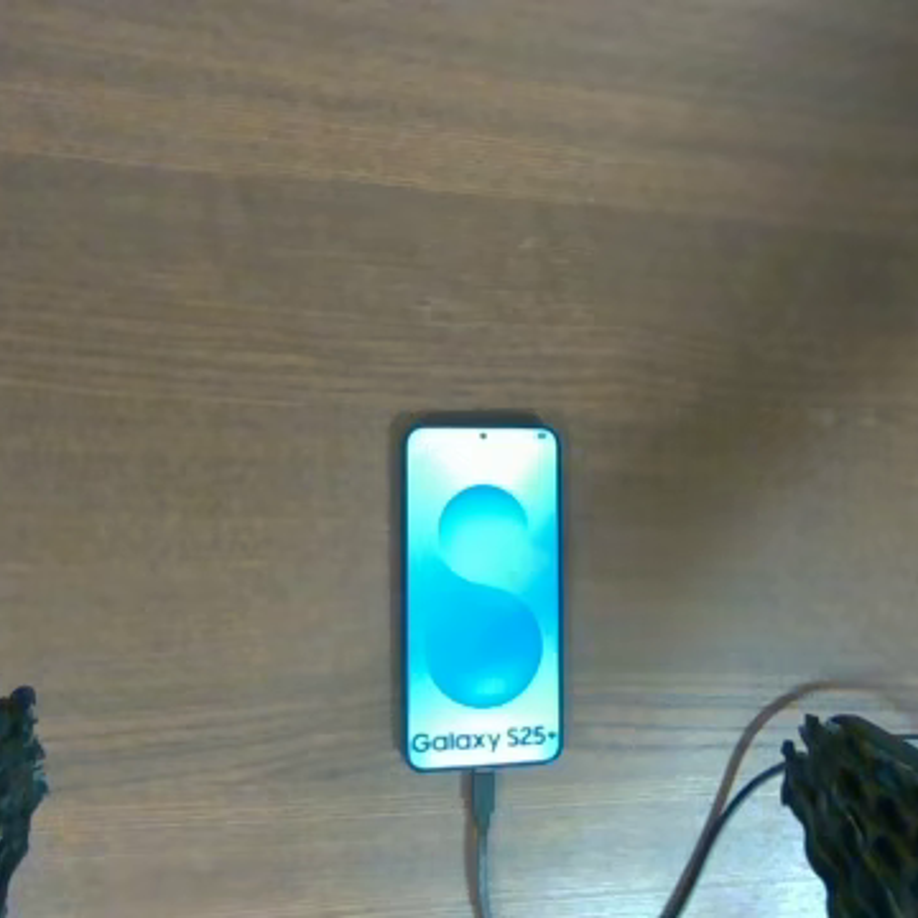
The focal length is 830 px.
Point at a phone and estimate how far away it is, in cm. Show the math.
Location: (485, 610)
Endpoints: (483, 419), (483, 766)
Span in the image = 766 - 419 = 347 px
Actual span ≈ 16.0 cm
Distance from the camera = focal length * actual span / span in the image = 830 * 16.0 / 347 = 38.3 cm
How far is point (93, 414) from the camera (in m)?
0.362
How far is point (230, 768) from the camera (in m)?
0.367
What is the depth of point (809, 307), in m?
0.442
